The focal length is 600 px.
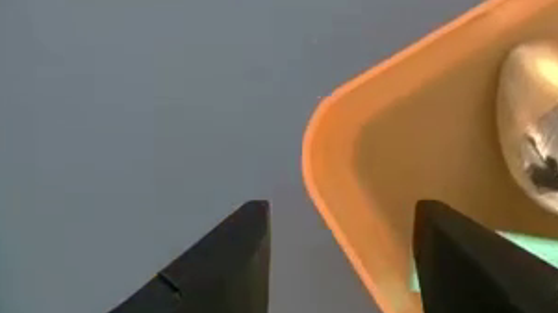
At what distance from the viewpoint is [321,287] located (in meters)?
0.211

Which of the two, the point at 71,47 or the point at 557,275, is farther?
the point at 71,47

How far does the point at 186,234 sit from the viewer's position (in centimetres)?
21.6

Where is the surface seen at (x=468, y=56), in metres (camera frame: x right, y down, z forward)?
(0.064, -0.034, 0.200)

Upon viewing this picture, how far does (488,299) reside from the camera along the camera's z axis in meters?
0.077

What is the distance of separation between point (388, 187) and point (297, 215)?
0.033m

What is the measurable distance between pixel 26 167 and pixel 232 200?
7.7cm

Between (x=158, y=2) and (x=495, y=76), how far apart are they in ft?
0.394

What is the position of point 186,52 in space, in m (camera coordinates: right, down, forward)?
(-0.033, -0.037, 0.214)

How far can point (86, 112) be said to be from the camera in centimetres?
22.0

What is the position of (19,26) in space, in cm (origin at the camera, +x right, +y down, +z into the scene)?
(-9.5, -4.8, 22.2)

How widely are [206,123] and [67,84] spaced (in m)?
0.053

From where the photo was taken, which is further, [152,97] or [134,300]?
[152,97]

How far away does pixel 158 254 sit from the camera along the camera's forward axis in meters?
0.218

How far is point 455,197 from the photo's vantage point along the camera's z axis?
0.666 feet

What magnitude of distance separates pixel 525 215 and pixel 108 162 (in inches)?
5.74

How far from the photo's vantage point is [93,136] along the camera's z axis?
0.220 metres

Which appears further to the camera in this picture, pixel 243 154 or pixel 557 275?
pixel 243 154

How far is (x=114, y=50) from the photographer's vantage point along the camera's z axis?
0.218 meters

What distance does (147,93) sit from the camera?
0.217 m

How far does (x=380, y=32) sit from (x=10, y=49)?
0.135 m
